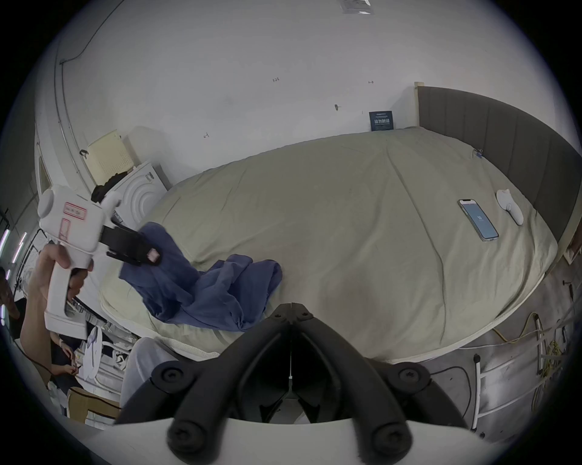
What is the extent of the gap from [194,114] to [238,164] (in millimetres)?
621

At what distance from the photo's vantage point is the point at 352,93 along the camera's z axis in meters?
0.836

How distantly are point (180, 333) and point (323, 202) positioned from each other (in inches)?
18.99

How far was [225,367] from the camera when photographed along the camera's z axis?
47mm

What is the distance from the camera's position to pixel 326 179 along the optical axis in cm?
54.0

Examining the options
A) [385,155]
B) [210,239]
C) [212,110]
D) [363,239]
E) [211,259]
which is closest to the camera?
[363,239]

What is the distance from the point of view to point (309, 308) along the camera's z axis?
0.881 ft

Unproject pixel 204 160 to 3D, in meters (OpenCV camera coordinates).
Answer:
(-0.725, -0.604, 1.243)

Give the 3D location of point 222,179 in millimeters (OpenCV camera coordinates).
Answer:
(-368, -286, 854)

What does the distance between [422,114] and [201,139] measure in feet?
5.252

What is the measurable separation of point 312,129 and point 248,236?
38.49 inches

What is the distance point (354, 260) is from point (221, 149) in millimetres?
1302

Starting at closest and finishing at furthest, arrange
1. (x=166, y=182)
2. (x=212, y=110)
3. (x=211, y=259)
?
(x=211, y=259), (x=212, y=110), (x=166, y=182)

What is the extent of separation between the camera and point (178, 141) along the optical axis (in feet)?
3.668

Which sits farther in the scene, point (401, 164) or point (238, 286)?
point (401, 164)

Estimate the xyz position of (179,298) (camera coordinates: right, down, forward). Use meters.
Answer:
(-0.203, 0.119, 0.256)

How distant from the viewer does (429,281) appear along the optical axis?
0.743ft

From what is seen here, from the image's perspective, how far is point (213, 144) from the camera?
1.149 meters

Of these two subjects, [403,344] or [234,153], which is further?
[234,153]

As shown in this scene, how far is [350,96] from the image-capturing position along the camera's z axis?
85.2 cm

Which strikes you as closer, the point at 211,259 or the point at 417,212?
the point at 417,212

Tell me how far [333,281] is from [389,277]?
100mm

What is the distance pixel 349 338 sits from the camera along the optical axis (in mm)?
215
